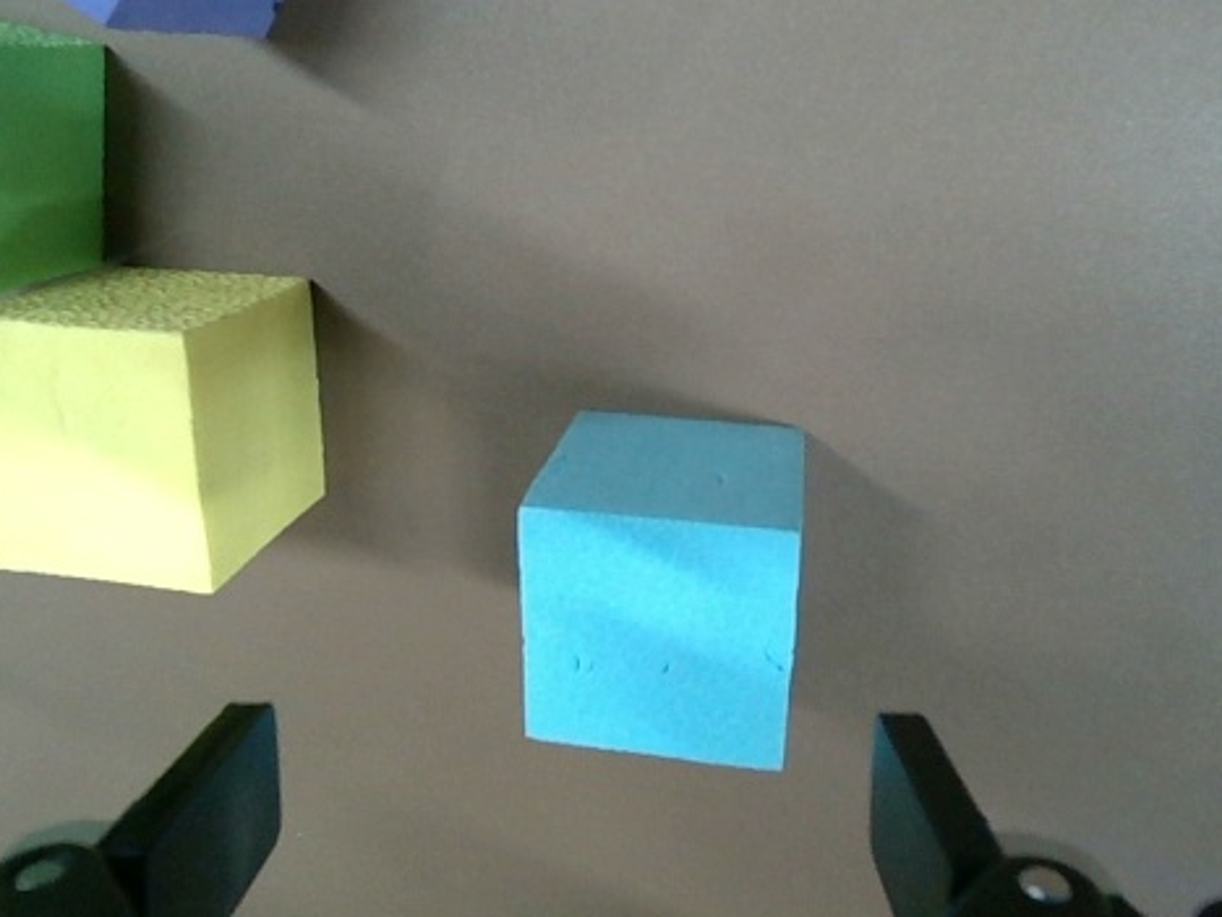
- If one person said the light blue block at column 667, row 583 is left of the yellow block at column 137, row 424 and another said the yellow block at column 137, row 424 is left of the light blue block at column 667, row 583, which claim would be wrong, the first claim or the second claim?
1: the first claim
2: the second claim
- 1
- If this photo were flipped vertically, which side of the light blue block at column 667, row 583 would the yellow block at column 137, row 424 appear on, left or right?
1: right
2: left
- 2
